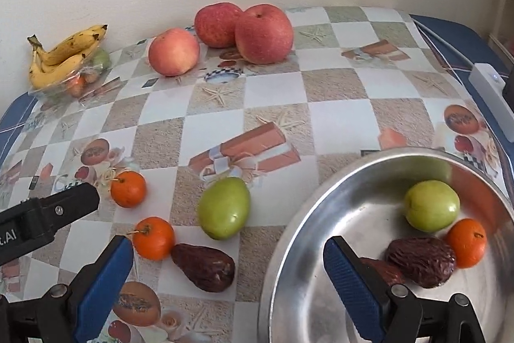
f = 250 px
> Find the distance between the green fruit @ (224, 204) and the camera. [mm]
~174 mm
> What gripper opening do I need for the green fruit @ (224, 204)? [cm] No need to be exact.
~4 cm
